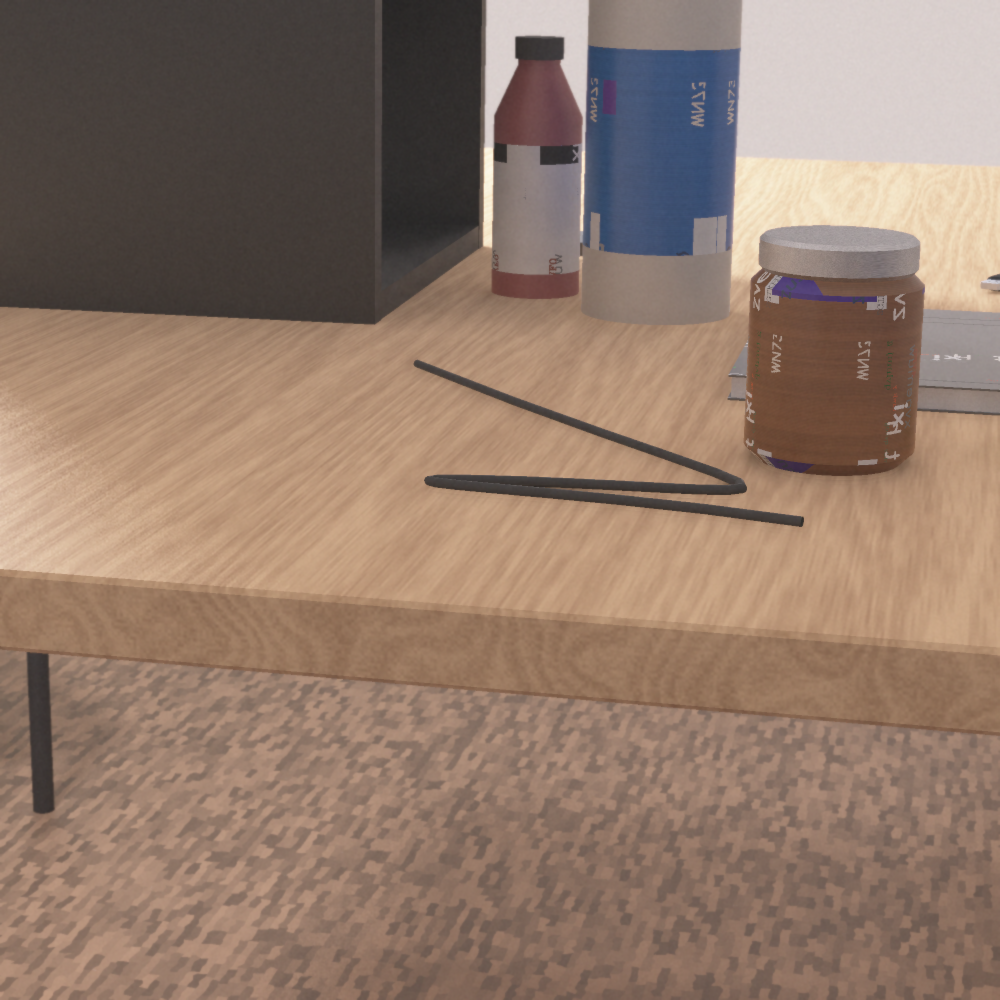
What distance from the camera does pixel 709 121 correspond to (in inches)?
48.98

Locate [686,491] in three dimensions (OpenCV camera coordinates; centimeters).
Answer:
(7.5, -0.3, 89.0)

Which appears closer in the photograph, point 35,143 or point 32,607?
point 32,607

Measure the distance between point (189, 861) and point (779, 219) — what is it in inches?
53.17

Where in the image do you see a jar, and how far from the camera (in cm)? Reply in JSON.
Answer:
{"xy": [834, 349], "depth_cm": 90.6}

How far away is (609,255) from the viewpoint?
4.159 ft

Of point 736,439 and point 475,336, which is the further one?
point 475,336

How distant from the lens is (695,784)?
3005 millimetres

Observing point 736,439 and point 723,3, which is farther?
point 723,3

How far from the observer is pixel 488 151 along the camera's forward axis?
7.240 ft

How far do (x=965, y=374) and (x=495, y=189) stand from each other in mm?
379

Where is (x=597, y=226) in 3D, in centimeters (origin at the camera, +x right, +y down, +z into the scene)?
(5.6, -15.8, 127.2)

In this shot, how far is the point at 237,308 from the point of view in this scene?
1267mm

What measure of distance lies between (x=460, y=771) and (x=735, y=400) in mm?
2021

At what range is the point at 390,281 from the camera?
4.270 feet

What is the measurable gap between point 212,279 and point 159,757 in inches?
74.66

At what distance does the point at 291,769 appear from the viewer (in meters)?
3.036

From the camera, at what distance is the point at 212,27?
1229 mm
